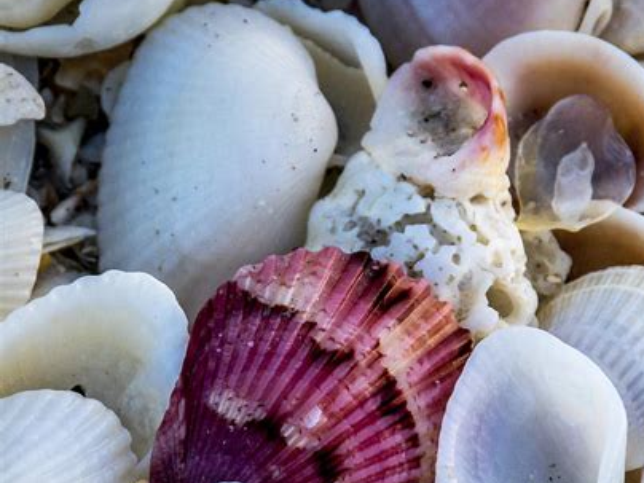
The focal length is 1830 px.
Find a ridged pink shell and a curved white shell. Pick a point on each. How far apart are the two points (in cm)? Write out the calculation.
Ridged pink shell: at (313, 402), depth ≈ 16.0 cm
Curved white shell: at (211, 150), depth ≈ 17.8 cm
Gap across the image ≈ 2.6 cm
Depth gap = 17.8 - 16.0 = 1.8 cm
Straight-line distance = √(gap across the image² + depth gap²) = √(2.6² + 1.8²) = 3.2 cm
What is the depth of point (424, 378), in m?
0.166
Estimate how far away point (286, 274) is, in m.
0.166
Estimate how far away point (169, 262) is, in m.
0.180
